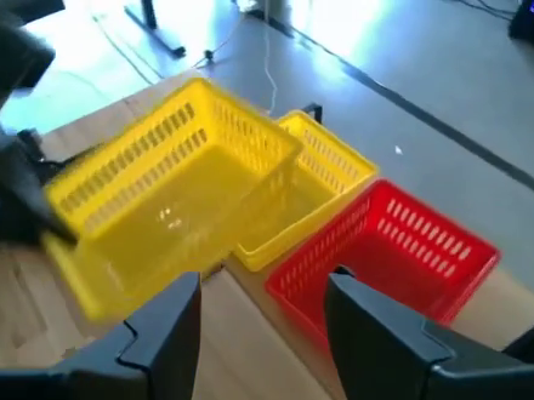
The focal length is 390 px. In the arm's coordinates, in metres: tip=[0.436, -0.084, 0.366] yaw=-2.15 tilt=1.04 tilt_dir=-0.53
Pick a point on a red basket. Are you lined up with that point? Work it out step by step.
Red basket: pixel (391, 253)
Where the gripper would land, going straight down: below the image
Error right in the image ≈ 0.126 m
Error up in the image ≈ 0.154 m
Image right, in the arm's axes = (cos(yaw), sin(yaw)) = (cos(-2.15), sin(-2.15)) = (-0.547, -0.837)
Image up, in the arm's axes = (-sin(yaw), cos(yaw)) = (0.837, -0.547)
Move = error right × image right + error up × image up = 0.126 × (-0.547, -0.837) + 0.154 × (0.837, -0.547) = (0.060, -0.190) m
Goal = tip + move = (0.436, -0.084) + (0.060, -0.190) = (0.496, -0.274) m
Distance to move = √(0.060² + (-0.190)²) = 0.199 m
Lined up (within 0.02 m)? 0.199 ≥ 0.02, so no
